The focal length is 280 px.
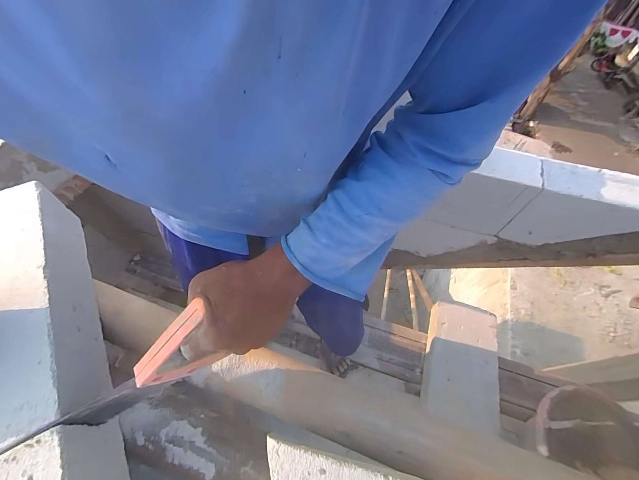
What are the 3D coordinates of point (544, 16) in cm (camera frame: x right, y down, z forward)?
(11.0, -10.9, 13.6)

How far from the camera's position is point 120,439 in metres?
0.325

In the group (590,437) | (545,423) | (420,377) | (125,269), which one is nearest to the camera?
(590,437)

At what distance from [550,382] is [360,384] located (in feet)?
3.007

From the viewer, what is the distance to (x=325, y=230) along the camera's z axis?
0.246 meters

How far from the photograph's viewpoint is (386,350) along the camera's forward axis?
1.020 metres

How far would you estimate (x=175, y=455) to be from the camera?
32.5 centimetres

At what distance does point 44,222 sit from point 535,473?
0.692m

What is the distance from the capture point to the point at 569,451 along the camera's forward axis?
653mm

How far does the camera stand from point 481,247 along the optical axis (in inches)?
30.83

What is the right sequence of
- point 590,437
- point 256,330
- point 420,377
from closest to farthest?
point 256,330, point 590,437, point 420,377

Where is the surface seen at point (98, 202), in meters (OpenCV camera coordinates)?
(-0.948, -0.163, 1.201)

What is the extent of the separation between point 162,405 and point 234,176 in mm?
326

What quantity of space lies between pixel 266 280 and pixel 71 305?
29.3 cm

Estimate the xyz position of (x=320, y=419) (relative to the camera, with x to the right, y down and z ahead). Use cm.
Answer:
(0.1, 22.5, 35.1)

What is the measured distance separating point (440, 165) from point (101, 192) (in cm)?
145.5

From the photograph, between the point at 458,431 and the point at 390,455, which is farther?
the point at 458,431

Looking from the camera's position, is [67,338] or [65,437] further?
[67,338]

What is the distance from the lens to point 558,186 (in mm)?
580

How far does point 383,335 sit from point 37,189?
1.008 m

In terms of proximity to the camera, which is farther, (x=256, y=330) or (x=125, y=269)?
(x=125, y=269)

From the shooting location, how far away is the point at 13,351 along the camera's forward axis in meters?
0.292

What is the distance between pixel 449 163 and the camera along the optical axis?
22.5 centimetres
